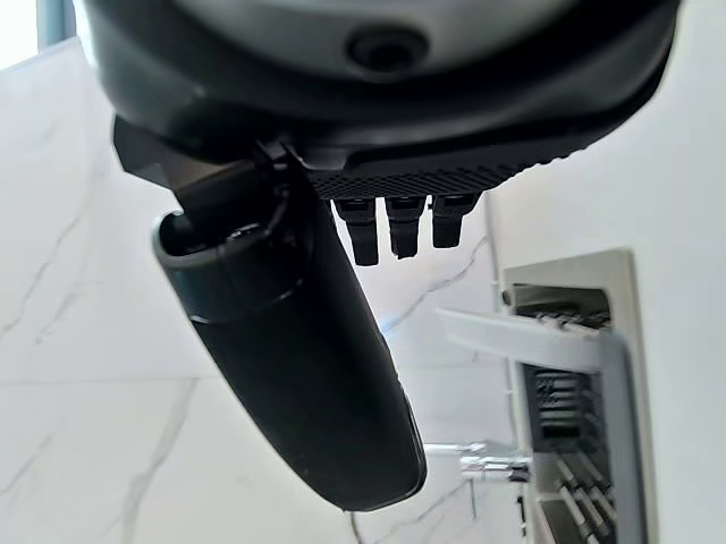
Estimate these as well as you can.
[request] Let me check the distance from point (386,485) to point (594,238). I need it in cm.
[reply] 23.1
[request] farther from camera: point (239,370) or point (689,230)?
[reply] point (689,230)
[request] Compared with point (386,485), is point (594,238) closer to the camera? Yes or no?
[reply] no
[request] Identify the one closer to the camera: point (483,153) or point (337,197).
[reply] point (483,153)
